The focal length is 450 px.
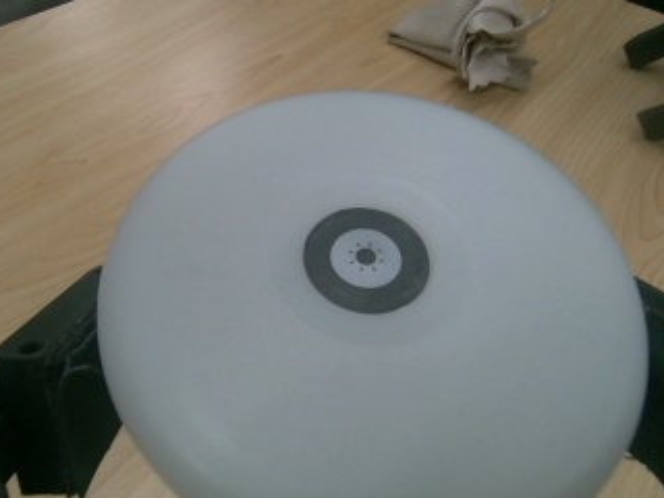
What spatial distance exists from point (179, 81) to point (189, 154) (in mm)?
276

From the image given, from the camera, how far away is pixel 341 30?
1.255 feet

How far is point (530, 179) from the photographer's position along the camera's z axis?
80mm

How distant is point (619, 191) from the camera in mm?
293

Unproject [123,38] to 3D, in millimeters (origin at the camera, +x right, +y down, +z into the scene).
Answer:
(-168, -169, 349)

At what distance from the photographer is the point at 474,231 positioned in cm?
7.3

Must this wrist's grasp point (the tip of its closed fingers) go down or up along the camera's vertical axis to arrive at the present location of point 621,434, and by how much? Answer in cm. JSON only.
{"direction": "down", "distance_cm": 1.7}

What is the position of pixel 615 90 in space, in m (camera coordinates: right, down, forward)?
(0.217, -0.122, 0.361)

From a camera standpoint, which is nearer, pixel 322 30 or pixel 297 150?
pixel 297 150

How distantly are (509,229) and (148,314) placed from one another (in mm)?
57

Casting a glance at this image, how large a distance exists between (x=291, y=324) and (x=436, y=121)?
52 mm

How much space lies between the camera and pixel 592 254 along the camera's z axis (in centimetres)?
7.2

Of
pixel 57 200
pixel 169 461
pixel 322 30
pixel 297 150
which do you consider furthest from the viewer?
pixel 322 30

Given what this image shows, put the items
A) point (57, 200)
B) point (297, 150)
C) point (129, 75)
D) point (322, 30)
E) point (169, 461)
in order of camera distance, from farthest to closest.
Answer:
point (322, 30)
point (129, 75)
point (57, 200)
point (297, 150)
point (169, 461)

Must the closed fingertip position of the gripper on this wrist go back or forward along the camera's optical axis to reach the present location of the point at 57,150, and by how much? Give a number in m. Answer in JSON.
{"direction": "forward", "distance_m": 0.156}

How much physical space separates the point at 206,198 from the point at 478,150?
4.9cm

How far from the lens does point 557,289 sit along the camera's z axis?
0.068 meters

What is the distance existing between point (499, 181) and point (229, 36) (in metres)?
0.345

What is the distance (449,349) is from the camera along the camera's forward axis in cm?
6.2

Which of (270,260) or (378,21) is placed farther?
(378,21)

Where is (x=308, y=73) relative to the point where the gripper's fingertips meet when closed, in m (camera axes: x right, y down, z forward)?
(-0.020, -0.140, 0.227)

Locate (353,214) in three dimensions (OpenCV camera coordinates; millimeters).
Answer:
(3, -5, 72)

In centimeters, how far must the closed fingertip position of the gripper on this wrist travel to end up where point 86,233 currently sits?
18.2

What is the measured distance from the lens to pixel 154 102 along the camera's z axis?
30.5cm

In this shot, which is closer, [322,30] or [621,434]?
[621,434]

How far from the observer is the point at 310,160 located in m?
0.080
